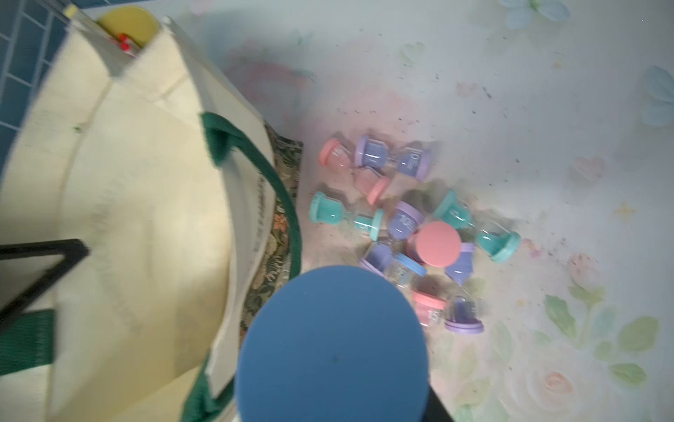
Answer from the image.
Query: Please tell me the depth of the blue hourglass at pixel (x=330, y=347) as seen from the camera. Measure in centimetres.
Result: Its depth is about 6.0 cm.
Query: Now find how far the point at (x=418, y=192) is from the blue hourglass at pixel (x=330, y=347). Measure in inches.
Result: About 12.7 in.
